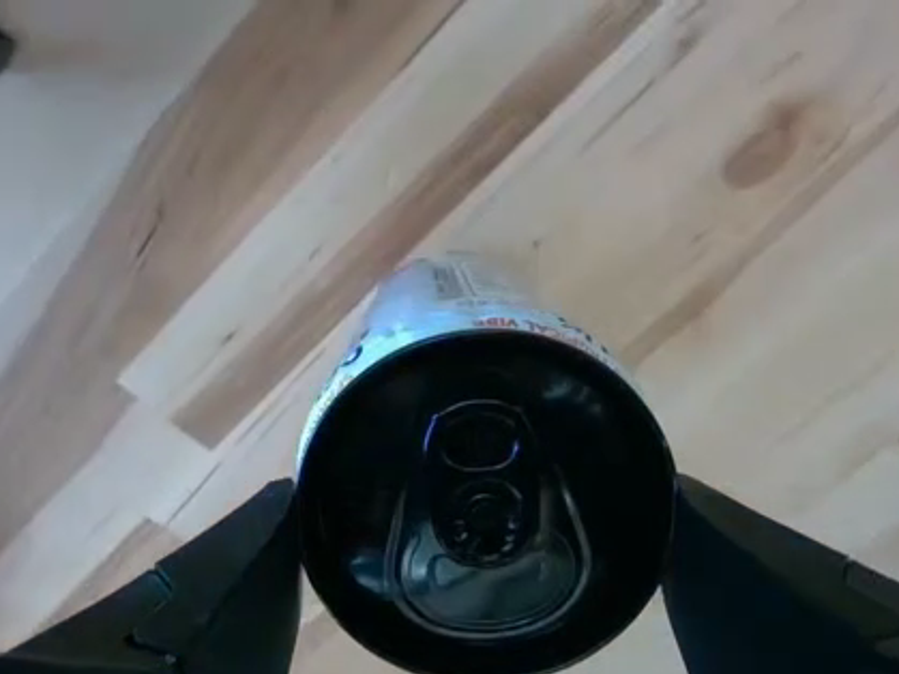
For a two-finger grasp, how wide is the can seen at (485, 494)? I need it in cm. Around 5.5 cm
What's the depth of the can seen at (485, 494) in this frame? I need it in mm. Around 95 mm
